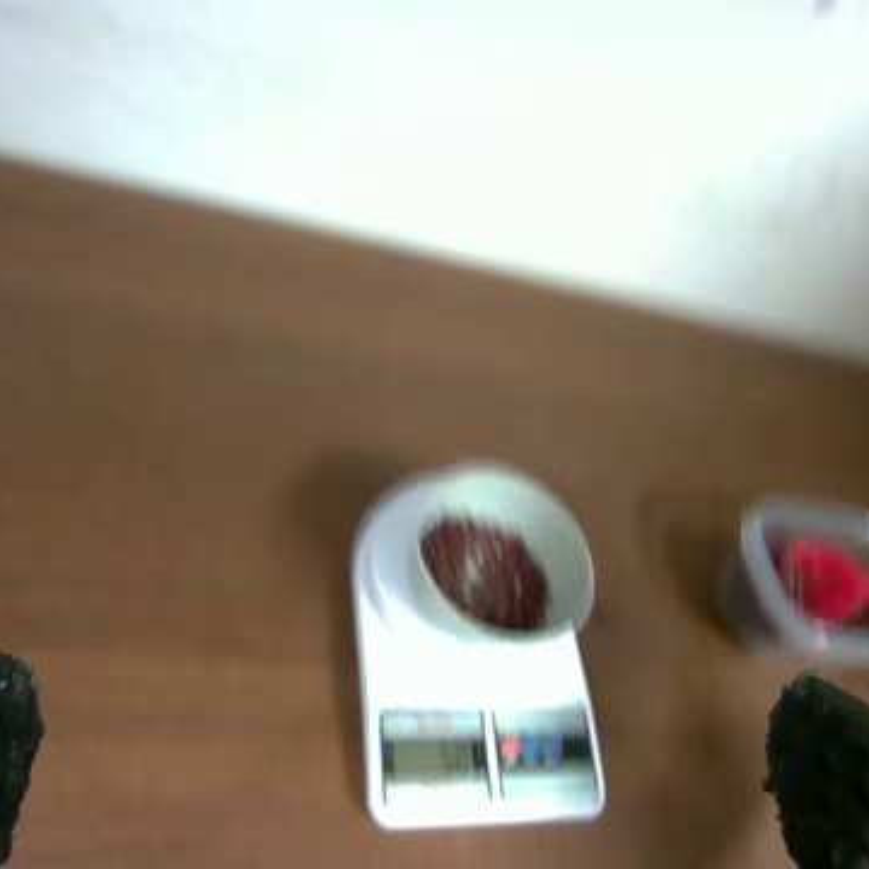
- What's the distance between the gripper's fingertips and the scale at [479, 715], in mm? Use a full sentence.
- The scale at [479, 715] sits 410 millimeters from the gripper's fingertips.
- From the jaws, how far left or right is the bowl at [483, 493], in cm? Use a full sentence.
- The horizontal offset in the image from the tool tip to the bowl at [483, 493] is 4.3 centimeters to the right.
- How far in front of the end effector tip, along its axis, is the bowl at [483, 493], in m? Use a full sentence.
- The along-axis distance from the fingertips to the bowl at [483, 493] works out to 0.388 meters.
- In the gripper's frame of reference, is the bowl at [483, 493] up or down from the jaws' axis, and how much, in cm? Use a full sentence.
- For the arm to point straight at the bowl at [483, 493], its up/down shift in the gripper's frame is 19.6 centimeters down.
